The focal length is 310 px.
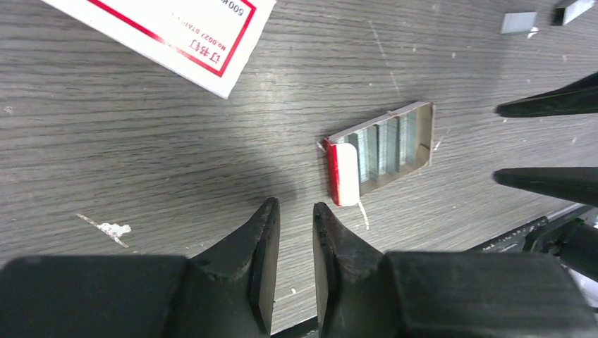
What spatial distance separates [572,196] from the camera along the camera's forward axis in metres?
0.13

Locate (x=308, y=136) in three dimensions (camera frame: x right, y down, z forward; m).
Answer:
(0.005, -0.017, 0.149)

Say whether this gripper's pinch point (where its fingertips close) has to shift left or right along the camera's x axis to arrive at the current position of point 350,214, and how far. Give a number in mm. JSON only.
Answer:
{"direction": "right", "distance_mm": 34}

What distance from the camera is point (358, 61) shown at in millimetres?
147

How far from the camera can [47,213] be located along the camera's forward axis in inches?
4.17

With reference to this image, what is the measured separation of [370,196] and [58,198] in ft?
0.51

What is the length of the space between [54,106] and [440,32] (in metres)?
0.18

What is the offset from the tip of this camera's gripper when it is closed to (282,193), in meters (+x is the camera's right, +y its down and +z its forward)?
(-0.006, -0.006, 0.005)

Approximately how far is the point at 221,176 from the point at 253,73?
46 mm

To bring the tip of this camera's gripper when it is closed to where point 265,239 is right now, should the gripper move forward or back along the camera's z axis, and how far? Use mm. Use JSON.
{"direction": "back", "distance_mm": 56}

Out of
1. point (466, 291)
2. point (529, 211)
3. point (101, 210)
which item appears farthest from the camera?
point (529, 211)

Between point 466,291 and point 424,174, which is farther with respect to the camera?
point 424,174

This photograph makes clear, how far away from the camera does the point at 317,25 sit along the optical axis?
0.426 ft

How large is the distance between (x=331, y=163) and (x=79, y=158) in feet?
0.35

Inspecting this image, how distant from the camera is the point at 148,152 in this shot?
0.12 meters

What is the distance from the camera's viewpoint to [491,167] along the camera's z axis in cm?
25.5

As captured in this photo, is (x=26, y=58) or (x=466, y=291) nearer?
(x=466, y=291)

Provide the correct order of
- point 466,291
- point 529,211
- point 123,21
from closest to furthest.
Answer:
point 466,291
point 123,21
point 529,211

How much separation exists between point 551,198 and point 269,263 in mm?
403

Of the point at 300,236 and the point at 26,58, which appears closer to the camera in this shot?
the point at 26,58

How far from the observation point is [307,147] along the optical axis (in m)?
0.15

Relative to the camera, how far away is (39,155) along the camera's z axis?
99 mm

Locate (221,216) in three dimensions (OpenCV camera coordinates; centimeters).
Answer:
(-3.6, 2.1, 14.2)

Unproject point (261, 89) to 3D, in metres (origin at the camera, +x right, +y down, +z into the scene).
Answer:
(-0.015, -0.034, 0.128)

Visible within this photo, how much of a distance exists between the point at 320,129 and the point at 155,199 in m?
0.08

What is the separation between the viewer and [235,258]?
77 mm

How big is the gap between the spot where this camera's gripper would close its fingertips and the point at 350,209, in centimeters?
4.9
